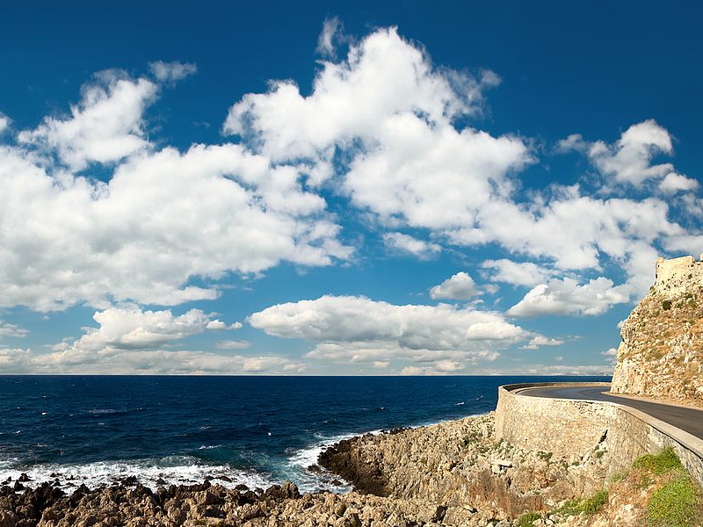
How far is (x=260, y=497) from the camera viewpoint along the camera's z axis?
32328 mm

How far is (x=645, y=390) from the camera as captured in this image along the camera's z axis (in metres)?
33.2

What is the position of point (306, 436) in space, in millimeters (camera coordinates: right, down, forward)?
(-6392, 25061, 62893)

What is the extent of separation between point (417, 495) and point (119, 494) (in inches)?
843

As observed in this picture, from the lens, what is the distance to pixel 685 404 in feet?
92.0

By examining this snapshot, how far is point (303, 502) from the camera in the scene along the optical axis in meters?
28.5

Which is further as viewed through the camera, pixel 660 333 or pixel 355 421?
pixel 355 421

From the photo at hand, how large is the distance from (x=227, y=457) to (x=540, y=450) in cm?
3648

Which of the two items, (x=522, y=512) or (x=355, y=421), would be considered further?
(x=355, y=421)

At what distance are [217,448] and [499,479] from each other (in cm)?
4007

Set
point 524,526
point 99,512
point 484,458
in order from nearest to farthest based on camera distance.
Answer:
point 524,526, point 99,512, point 484,458

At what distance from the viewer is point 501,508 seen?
2569 cm

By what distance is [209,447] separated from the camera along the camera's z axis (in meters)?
56.0

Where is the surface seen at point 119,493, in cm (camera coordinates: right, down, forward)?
(-1657, 1647, 3198)

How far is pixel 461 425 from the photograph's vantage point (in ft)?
145

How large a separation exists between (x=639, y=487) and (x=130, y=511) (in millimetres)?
28382

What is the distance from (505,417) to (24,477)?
1721 inches

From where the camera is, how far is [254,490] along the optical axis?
3679 cm

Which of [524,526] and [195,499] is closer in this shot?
[524,526]

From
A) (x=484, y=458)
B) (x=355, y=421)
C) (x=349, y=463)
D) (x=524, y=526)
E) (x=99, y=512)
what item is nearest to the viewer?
(x=524, y=526)

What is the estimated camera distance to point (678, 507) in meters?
12.5

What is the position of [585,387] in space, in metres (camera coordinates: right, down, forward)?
(25.63, 13.58, 45.86)

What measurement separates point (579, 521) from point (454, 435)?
22.0 meters
